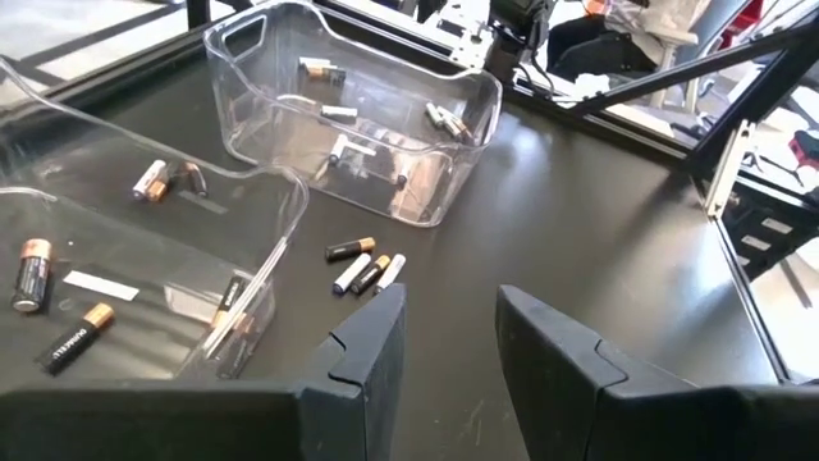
Projected onto the approach axis, the distance from the fingertips to the white cylindrical battery seen at x=346, y=279 comes to 204 millimetres.
The separation between the fingertips and the dark copper-tipped battery seen at x=35, y=255 measures 296 millimetres.
